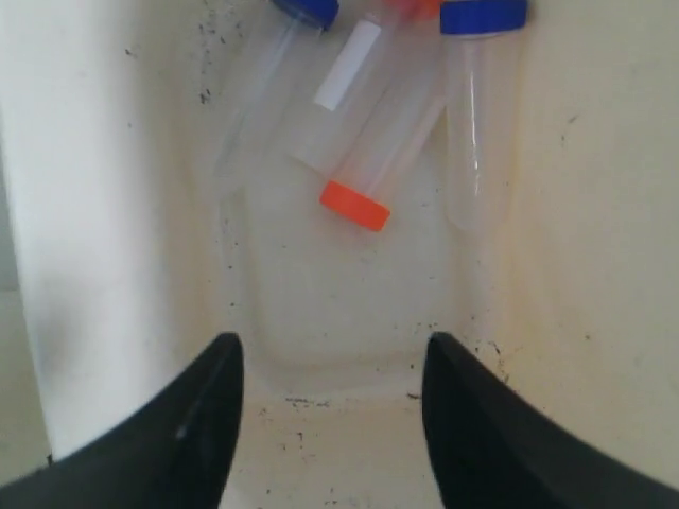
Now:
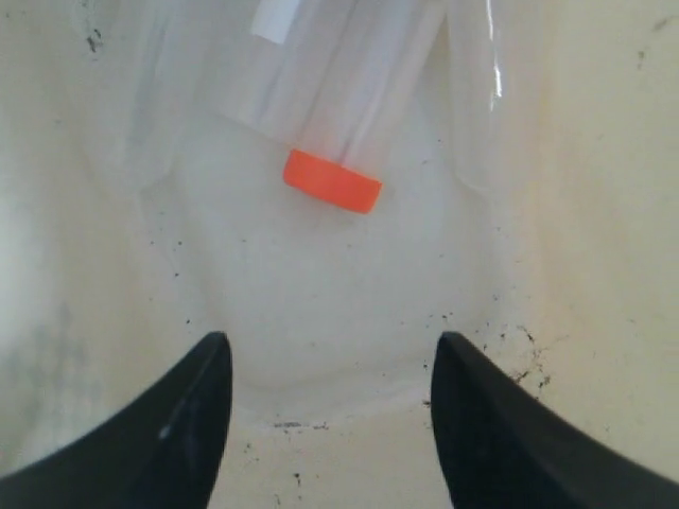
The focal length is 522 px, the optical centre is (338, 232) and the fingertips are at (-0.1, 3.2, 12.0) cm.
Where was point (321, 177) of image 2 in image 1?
[348, 201]
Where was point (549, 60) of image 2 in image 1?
[515, 137]
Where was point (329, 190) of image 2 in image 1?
[352, 211]
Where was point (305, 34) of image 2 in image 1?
[350, 106]
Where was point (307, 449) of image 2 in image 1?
[310, 420]
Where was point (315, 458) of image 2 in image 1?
[316, 428]
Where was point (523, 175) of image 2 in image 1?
[497, 221]
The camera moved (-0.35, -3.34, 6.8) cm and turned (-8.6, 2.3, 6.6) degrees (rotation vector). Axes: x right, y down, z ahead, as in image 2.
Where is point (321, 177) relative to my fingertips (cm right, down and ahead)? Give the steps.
Match in image 1: (348, 201)
Lens distortion: small
With the camera's turn undone = (348, 201) rotated by (8.6, -2.3, -6.6) degrees = (319, 121)
Disparity in y = 121 − 177 = -56 px
Pixels from centre = 121 − 232 = -111 px
Depth = (focal length × move down − pixels from centre × move ahead) ÷ disparity = (522 × (-3.34) − (-111) × 6.8) ÷ (-56) = (-1743.48 − (-754.8)) ÷ (-56) = -988.68 ÷ (-56) = 17.7 cm
Right of the camera = (x − centre x) × depth ÷ focal length = (321 − 338) × 17.7 ÷ 522 = -0.6 cm
Down from the camera = (y − centre y) × depth ÷ focal length = (177 − 232) × 17.7 ÷ 522 = -1.9 cm
Offset = (right, down, depth) − fingertips = (-0.6, -1.9, 17.7) − (-0.1, 3.2, 12.0) = (-0.5, -5.1, 5.7) cm
Is that point where the fingertips would close? no
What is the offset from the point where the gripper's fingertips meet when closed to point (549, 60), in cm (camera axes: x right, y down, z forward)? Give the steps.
Match in image 1: (515, 137)
Lens distortion: small
With the camera's turn undone = (515, 137) rotated by (8.6, -2.3, -6.6) degrees = (482, 36)
Disparity in x = 482 − 549 = -67 px
Pixels from centre = 482 − 338 = 144 px
Depth = (focal length × move right − pixels from centre × move ahead) ÷ disparity = (522 × (-0.35) − 144 × 6.8) ÷ (-67) = (-182.7 − 979.2) ÷ (-67) = -1161.9 ÷ (-67) = 17.3 cm
Right of the camera = (x − centre x) × depth ÷ focal length = (549 − 338) × 17.3 ÷ 522 = 7.0 cm
Down from the camera = (y − centre y) × depth ÷ focal length = (60 − 232) × 17.3 ÷ 522 = -5.7 cm
Offset = (right, down, depth) − fingertips = (7.0, -5.7, 17.3) − (-0.1, 3.2, 12.0) = (7.1, -8.9, 5.3) cm
Is that point where the fingertips would close? no
